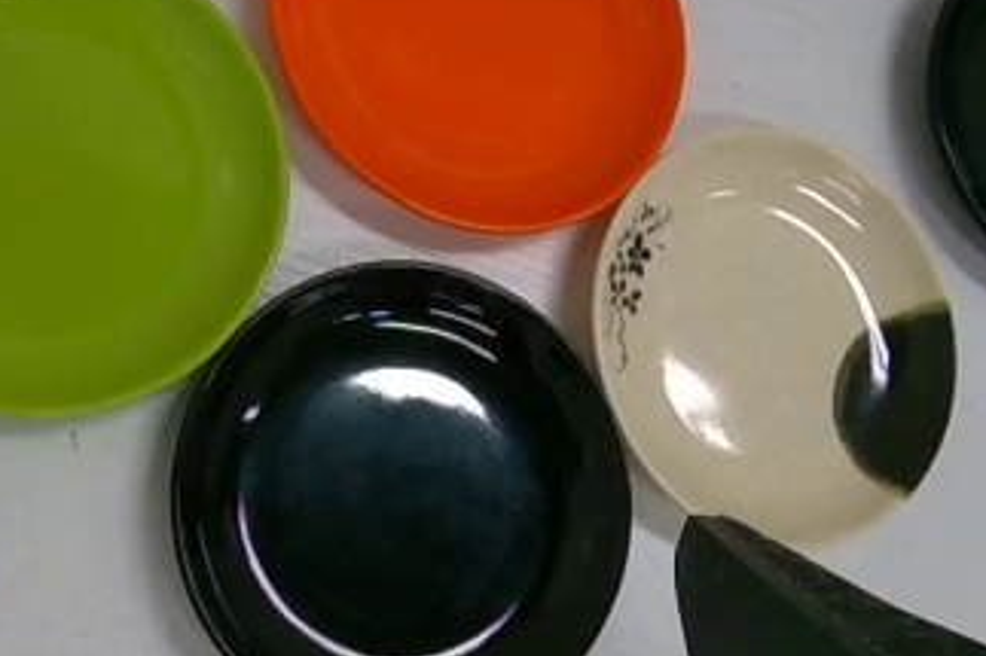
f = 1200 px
Prompt: Is the gripper on the left-hand side of the cream plate at (773,324)?
Response: yes

Prompt: how far and which way, in camera directions (left/right, up/down, forward/back), is the cream plate at (773,324) from the black plate at (401,477)? Use mm.
Response: 137mm right, 52mm up and 56mm forward

